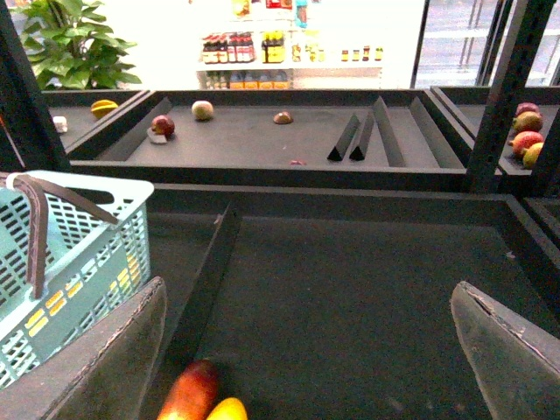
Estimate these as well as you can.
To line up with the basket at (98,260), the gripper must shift left.
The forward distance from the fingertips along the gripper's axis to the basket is 0.288 m.
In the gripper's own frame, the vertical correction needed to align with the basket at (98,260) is 0.212 m down.
